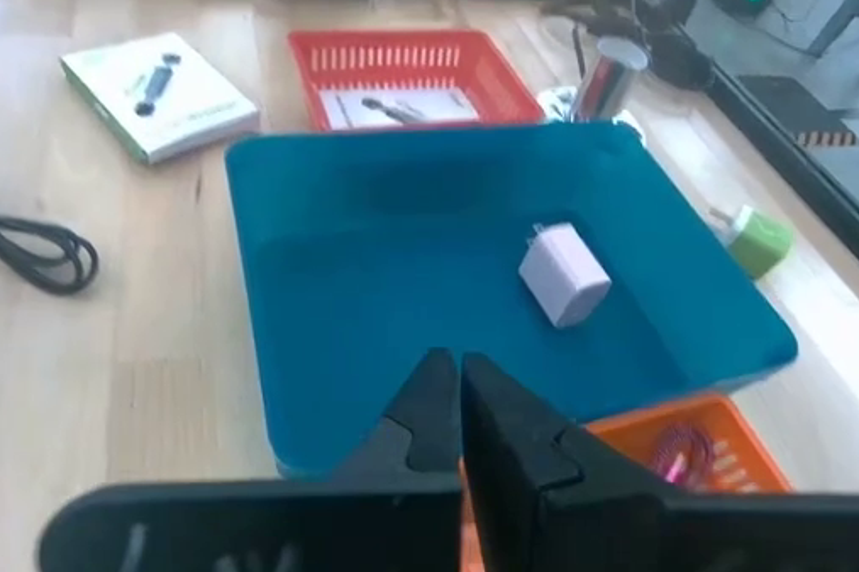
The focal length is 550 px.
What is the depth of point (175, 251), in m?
0.317
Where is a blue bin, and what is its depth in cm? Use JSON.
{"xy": [388, 217], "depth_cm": 35.7}
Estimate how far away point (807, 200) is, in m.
0.457
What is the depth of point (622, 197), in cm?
36.2
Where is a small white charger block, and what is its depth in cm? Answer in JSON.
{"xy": [561, 273], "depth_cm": 30.7}
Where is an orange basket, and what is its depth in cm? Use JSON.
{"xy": [348, 60], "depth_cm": 40.2}
